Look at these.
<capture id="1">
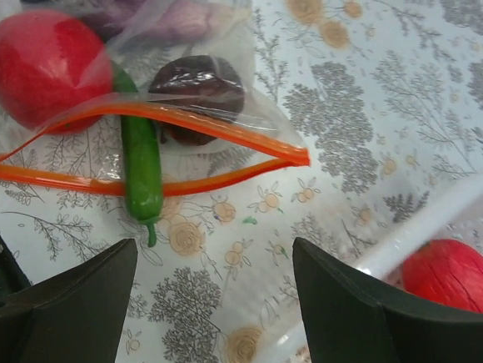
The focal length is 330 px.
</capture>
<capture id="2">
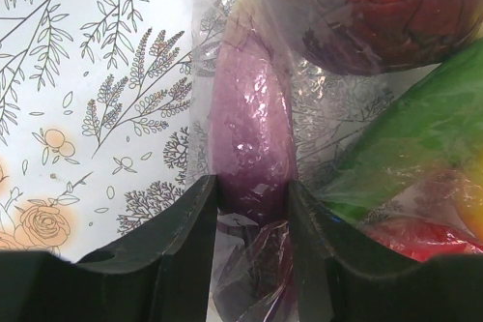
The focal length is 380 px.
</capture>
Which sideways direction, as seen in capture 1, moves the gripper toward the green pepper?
Left.
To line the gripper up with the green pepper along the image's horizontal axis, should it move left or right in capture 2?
Right.
